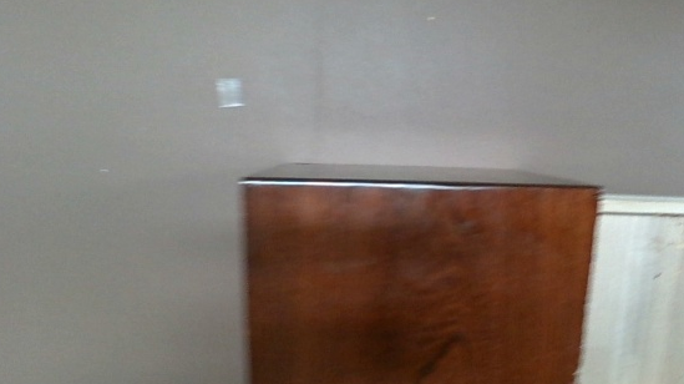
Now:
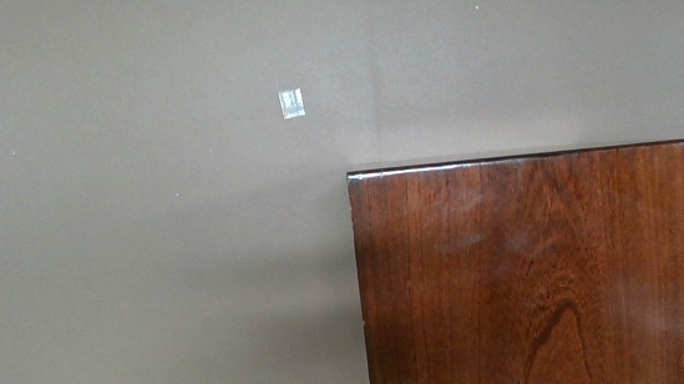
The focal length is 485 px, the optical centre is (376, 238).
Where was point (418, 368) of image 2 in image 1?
[298, 383]
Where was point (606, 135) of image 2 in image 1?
[547, 165]
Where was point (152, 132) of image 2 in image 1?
[83, 103]
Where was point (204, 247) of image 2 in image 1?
[127, 227]
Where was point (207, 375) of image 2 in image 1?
[117, 357]
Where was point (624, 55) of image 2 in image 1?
[575, 87]
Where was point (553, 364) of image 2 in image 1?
out of view
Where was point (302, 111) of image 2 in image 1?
[239, 102]
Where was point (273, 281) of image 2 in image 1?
[194, 270]
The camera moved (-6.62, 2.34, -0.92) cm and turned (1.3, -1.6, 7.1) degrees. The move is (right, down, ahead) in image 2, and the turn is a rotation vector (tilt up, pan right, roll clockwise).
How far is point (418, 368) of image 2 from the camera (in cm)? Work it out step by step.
Same point in image 1: (298, 383)
Lens distortion: small
Without the rotation = (298, 383) rotated by (-1.3, 1.6, -7.1) degrees = (331, 402)
Disparity in x = 331 - 418 = -87 px
Pixels from centre = 331 - 376 = -45 px
Depth = (focal length * move right - pixels from centre * move ahead) / disparity = (485 * (-6.62) - (-45) * (-0.92)) / (-87) = (-3210.7 - 41.4) / (-87) = -3252.1 / (-87) = 37.4 cm
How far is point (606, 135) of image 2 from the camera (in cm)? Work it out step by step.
Same point in image 1: (547, 165)
Lens distortion: small
Without the rotation = (547, 165) rotated by (-1.3, 1.6, -7.1) degrees = (552, 154)
Disparity in x = 552 - 606 = -54 px
Pixels from centre = 552 - 376 = 176 px
Depth = (focal length * move right - pixels from centre * move ahead) / disparity = (485 * (-6.62) - 176 * (-0.92)) / (-54) = (-3210.7 - (-161.92)) / (-54) = -3048.78 / (-54) = 56.5 cm
